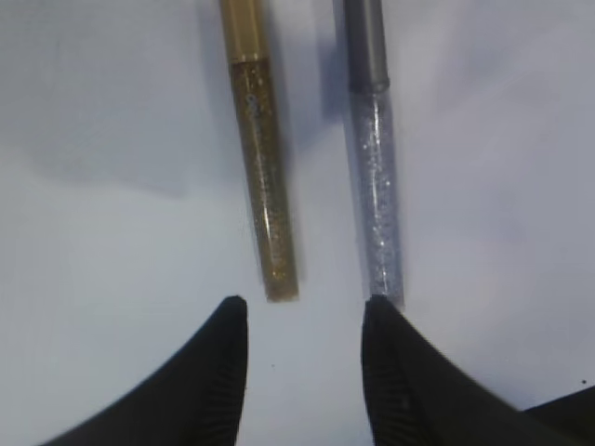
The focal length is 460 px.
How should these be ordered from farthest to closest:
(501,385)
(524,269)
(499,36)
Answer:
(501,385) > (524,269) > (499,36)

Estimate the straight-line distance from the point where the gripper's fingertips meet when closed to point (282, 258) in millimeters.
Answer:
62

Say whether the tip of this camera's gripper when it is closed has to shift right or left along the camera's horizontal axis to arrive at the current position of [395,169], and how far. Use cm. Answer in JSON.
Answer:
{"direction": "right", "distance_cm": 3.5}

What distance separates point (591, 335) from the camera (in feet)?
0.74

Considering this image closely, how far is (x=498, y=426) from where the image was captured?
0.07 m

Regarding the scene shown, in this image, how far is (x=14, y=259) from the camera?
0.18m

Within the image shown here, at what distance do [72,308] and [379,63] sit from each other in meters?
0.16

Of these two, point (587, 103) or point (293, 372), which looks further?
point (293, 372)

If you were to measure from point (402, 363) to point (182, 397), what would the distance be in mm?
40

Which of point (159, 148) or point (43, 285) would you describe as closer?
point (159, 148)

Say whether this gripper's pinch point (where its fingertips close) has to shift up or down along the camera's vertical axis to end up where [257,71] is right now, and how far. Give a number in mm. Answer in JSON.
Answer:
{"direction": "up", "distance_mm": 76}

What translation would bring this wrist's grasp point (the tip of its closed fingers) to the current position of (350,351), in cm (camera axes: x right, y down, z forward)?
(2.3, 3.7, 9.7)

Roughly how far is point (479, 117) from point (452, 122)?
0.01 meters

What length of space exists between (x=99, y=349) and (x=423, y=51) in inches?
7.21

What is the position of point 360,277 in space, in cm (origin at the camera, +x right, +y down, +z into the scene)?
(2.7, 3.0, 19.9)

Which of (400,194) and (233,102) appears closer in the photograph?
(233,102)

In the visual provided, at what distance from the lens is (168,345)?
20.8 cm

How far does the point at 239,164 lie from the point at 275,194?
19 millimetres

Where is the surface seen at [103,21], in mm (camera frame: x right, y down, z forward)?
(-63, -60, 149)

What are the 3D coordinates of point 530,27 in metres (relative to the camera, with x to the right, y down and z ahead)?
(0.080, -0.062, 0.160)

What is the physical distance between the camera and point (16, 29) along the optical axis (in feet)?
0.49

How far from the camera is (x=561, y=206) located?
0.629 feet

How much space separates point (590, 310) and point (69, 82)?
0.24 meters

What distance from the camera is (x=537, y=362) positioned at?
23.1cm

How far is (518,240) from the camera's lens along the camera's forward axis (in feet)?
0.65

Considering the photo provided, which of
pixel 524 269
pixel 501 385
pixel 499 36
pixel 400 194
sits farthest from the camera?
pixel 501 385

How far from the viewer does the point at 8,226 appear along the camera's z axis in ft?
0.58
